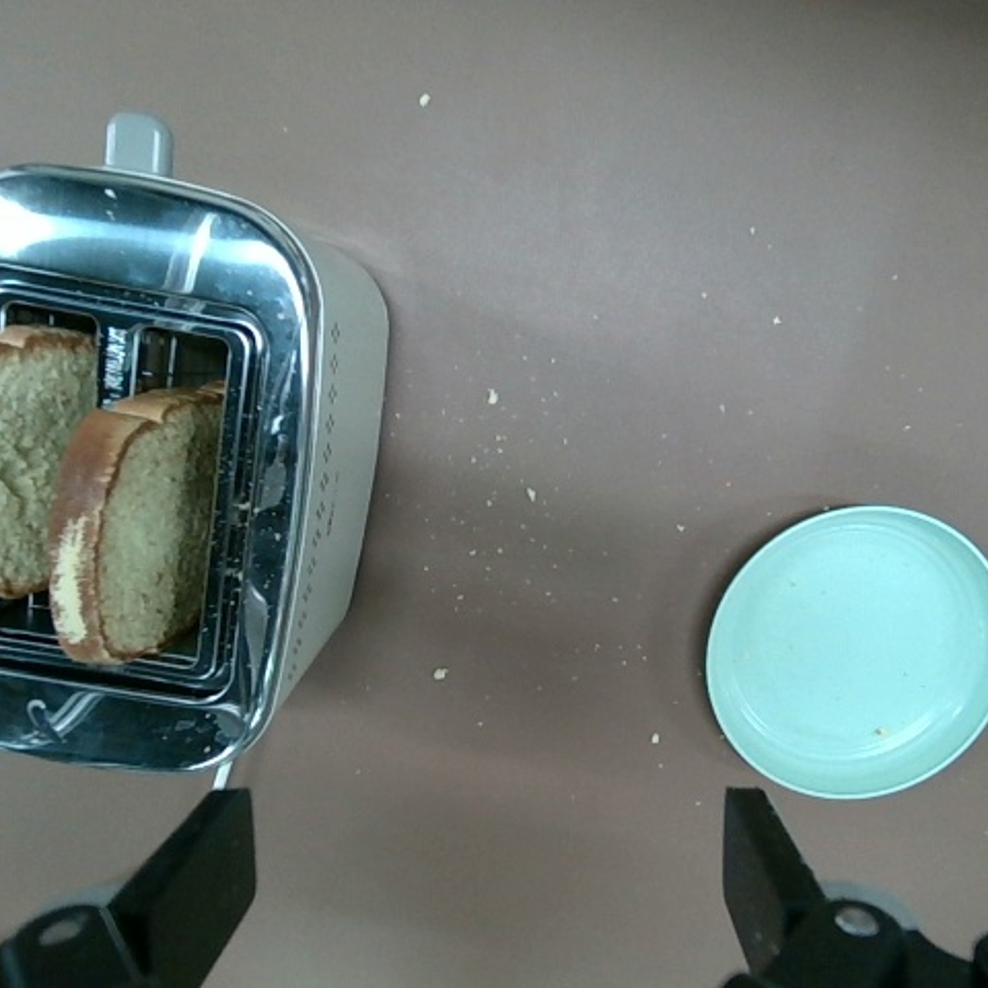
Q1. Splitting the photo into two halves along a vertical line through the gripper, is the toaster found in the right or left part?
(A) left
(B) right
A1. A

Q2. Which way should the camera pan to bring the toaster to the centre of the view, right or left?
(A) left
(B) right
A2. A

